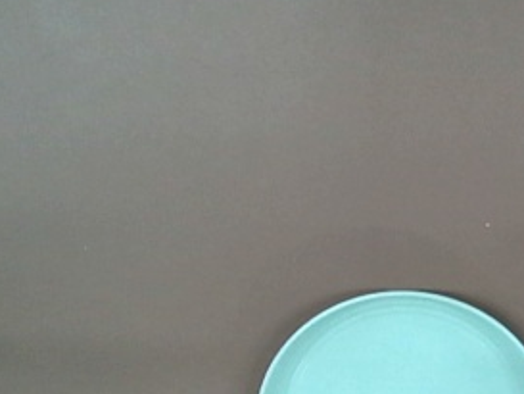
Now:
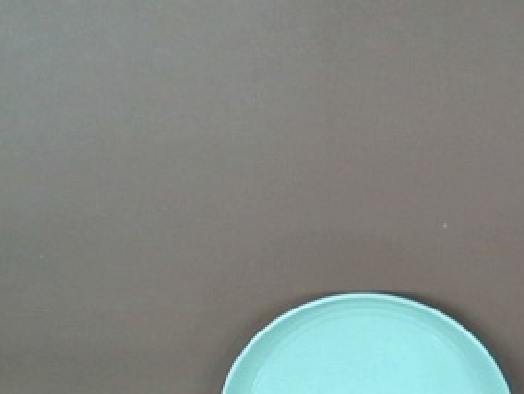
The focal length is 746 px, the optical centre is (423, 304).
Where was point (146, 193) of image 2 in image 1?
[191, 187]
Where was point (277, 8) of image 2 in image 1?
[327, 5]
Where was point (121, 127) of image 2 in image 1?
[168, 121]
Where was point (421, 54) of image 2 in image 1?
[469, 53]
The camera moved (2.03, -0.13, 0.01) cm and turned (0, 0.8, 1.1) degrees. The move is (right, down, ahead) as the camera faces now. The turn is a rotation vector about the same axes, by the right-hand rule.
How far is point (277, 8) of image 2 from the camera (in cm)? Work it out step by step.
Match in image 1: (327, 5)
Lens distortion: small
With the camera's turn undone = (327, 5) rotated by (0, -0.8, -1.1) degrees = (311, 6)
Parallax in x = 311 - 277 = 34 px
Pixels from centre = 311 - 423 = -112 px
Depth = (focal length * move right - pixels from centre * move ahead) / parallax = (746 * 2.03 - (-112) * 0.01) / 34 = (1514.38 - (-1.12)) / 34 = 1515.5 / 34 = 44.6 cm
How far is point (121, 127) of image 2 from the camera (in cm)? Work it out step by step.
Match in image 1: (168, 121)
Lens distortion: small
With the camera's turn undone = (168, 121) rotated by (0, -0.8, -1.1) degrees = (153, 125)
Parallax in x = 153 - 121 = 32 px
Pixels from centre = 153 - 423 = -270 px
Depth = (focal length * move right - pixels from centre * move ahead) / parallax = (746 * 2.03 - (-270) * 0.01) / 32 = (1514.38 - (-2.7)) / 32 = 1517.08 / 32 = 47.4 cm
